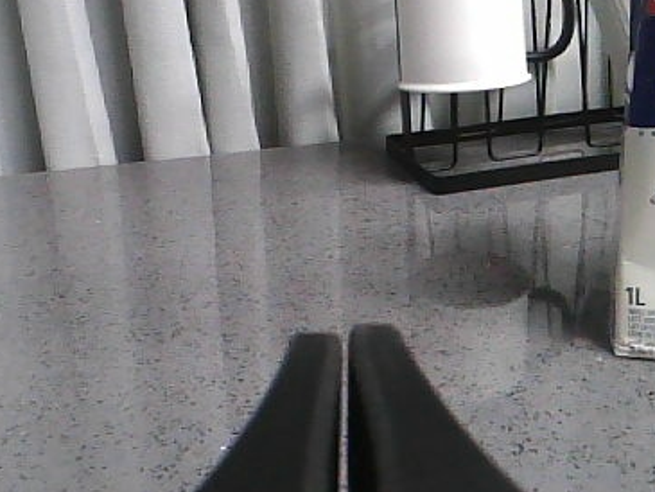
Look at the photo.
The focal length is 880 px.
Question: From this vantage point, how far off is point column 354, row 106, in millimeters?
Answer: 808mm

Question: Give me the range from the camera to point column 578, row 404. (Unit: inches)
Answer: 14.6in

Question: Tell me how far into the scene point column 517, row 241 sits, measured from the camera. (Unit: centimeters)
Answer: 54.1cm

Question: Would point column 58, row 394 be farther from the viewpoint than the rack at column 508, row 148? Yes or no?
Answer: no

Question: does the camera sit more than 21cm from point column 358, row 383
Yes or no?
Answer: no

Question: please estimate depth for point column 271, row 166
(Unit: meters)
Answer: 0.733m

